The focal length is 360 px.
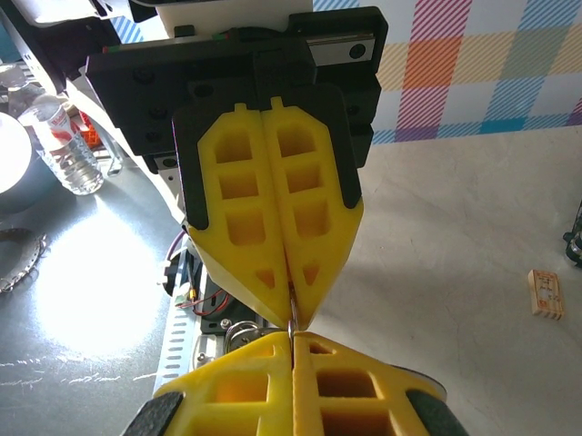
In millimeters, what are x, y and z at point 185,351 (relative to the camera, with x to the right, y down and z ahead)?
(-127, 166, 448)

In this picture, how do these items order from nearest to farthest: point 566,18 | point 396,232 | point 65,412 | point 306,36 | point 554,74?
1. point 306,36
2. point 65,412
3. point 396,232
4. point 566,18
5. point 554,74

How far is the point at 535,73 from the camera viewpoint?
2.110 ft

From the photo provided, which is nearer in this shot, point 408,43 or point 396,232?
point 396,232

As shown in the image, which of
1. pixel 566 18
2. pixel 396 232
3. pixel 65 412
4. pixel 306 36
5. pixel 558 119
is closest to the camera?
pixel 306 36

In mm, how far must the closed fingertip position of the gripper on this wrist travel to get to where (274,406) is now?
34

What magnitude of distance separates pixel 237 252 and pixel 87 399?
0.440 meters

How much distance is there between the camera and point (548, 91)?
0.672 m

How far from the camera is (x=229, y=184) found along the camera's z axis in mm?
102

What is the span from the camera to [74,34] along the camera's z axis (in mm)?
354

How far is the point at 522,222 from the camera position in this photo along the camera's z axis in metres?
0.527

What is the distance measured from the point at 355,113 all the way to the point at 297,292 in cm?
8.6

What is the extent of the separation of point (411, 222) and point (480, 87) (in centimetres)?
32.1

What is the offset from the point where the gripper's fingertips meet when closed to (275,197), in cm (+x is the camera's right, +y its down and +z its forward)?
(-0.5, -4.1, 0.8)

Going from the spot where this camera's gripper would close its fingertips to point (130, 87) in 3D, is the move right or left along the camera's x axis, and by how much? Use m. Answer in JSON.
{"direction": "left", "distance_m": 0.051}

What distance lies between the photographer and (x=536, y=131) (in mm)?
659

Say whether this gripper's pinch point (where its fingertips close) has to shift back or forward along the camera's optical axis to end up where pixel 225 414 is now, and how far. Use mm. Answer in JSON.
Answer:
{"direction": "back", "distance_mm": 34}

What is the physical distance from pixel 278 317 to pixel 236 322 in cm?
38.1

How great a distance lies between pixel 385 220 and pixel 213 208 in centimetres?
48.9

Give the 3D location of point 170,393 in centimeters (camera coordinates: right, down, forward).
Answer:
(-2.1, 3.1, 6.4)

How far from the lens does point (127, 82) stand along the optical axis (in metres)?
0.110

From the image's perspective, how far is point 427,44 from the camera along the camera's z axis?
592 mm

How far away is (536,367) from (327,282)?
1.403 feet

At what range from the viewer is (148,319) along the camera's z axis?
0.483 metres

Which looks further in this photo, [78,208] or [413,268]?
[78,208]

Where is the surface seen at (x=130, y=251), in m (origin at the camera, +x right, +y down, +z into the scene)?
(-0.247, 0.050, 0.562)

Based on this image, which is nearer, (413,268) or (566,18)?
(413,268)
